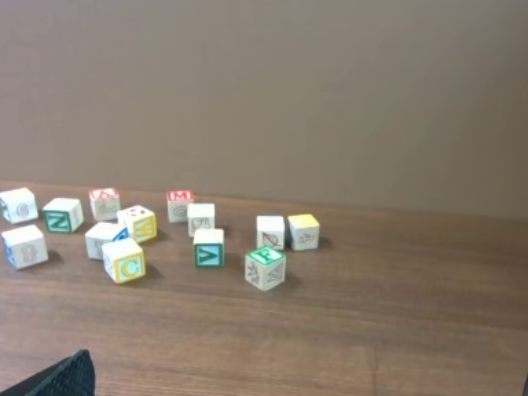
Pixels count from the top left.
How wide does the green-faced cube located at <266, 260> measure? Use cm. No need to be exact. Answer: 4 cm
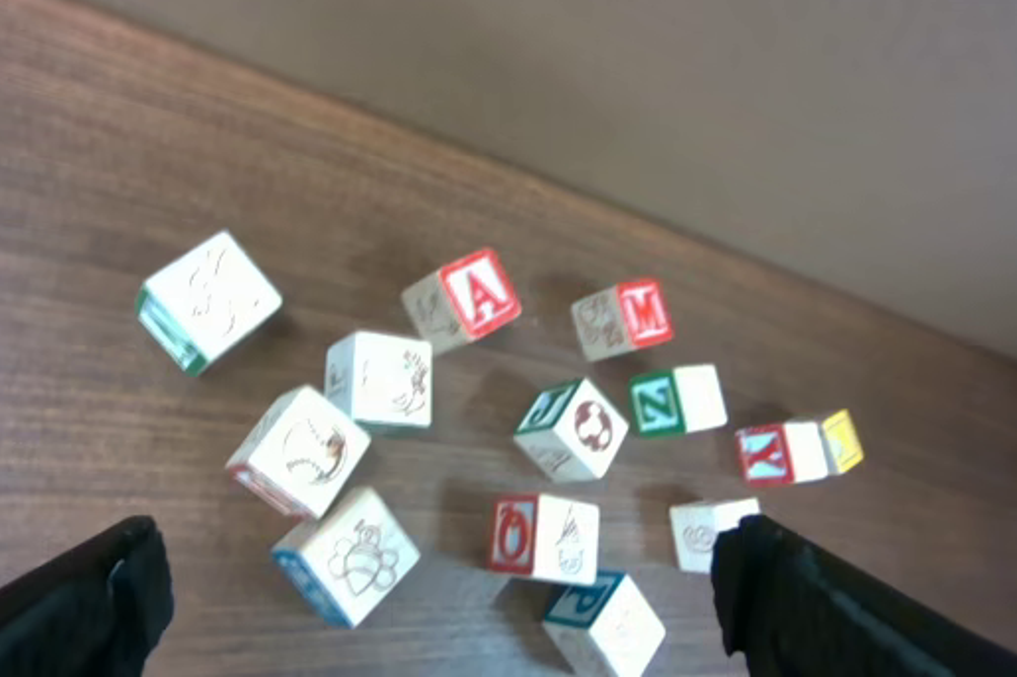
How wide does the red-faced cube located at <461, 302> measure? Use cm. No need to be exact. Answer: 4 cm
